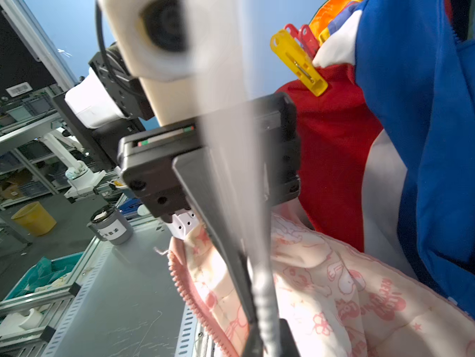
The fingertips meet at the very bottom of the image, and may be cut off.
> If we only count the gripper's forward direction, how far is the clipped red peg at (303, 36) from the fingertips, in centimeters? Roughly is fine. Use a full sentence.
The gripper's remaining advance to be level with the clipped red peg at (303, 36) is 18 centimeters.
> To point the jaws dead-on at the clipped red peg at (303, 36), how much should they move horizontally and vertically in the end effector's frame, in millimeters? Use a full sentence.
In gripper coordinates, pointing the fingers straight at the clipped red peg at (303, 36) calls for a shift of 32 millimeters right and 115 millimeters up.
